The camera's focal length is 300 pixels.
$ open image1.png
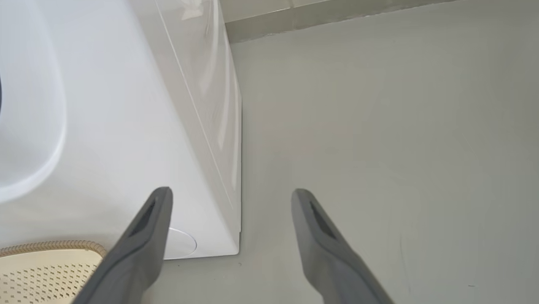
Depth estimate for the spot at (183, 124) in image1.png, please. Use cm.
24.8 cm
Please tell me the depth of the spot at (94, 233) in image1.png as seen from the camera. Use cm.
36.7 cm
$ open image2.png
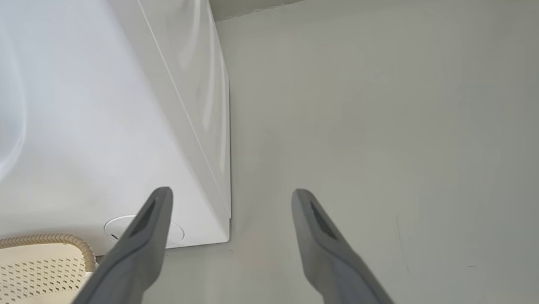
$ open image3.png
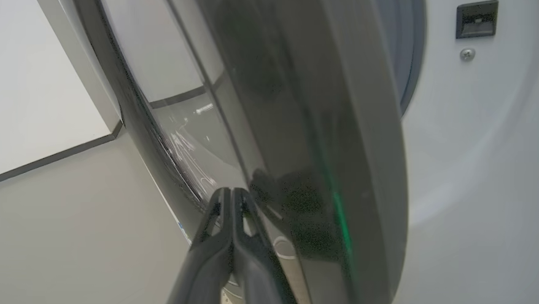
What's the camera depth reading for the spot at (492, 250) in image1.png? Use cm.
39.7 cm
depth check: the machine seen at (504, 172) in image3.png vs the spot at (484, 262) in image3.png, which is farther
the spot at (484, 262) in image3.png
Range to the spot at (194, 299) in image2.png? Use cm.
36.8 cm
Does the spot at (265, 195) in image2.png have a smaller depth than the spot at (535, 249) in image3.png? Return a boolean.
false
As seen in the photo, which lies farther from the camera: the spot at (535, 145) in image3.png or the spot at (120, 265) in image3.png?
the spot at (120, 265) in image3.png
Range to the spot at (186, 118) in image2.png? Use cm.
27.9 cm
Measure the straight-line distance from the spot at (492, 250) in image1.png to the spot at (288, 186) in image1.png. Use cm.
27.1 cm
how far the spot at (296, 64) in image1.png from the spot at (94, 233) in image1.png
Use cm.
59.5 cm
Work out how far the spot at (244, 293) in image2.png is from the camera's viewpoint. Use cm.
36.6 cm
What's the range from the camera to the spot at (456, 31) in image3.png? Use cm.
19.9 cm
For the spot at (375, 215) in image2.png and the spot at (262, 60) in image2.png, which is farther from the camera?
the spot at (262, 60) in image2.png
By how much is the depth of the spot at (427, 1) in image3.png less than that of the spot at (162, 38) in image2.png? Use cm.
4.3 cm
